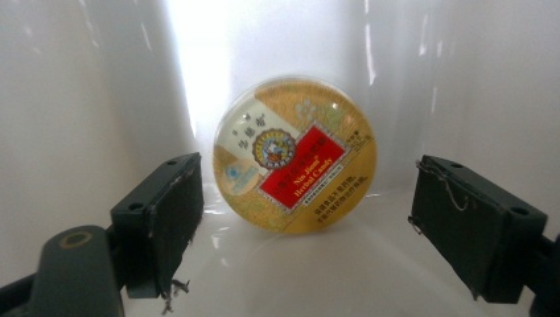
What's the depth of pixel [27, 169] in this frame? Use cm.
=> Estimated at 15 cm.
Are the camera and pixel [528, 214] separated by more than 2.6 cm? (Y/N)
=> Y
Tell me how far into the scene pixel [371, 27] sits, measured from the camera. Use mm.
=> The camera is 130 mm from pixel [371, 27].
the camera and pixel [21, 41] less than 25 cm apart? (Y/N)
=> Y
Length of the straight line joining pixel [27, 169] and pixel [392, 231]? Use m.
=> Somewhere around 0.21 m.
